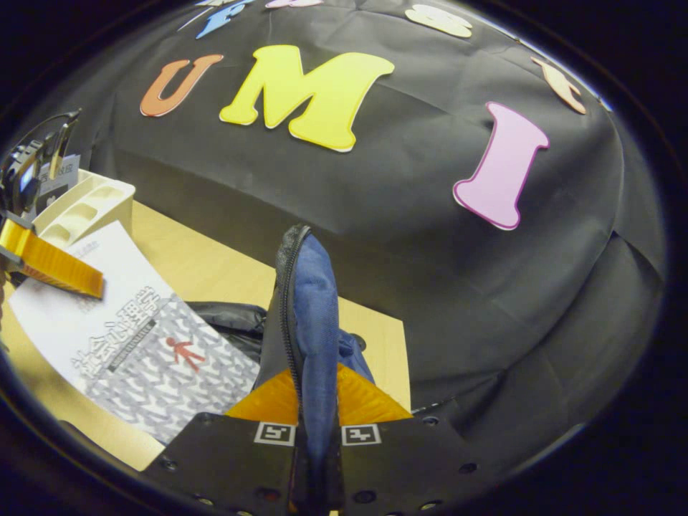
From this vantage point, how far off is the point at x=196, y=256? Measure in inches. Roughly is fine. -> 19 inches.
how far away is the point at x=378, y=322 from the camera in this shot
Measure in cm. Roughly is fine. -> 56 centimeters.
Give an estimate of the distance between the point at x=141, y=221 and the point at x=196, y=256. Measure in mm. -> 276 millimeters.
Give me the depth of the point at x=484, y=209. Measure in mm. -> 386 millimeters.
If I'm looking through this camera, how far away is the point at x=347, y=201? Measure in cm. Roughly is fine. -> 46 centimeters.
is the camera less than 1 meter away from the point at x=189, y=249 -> Yes.
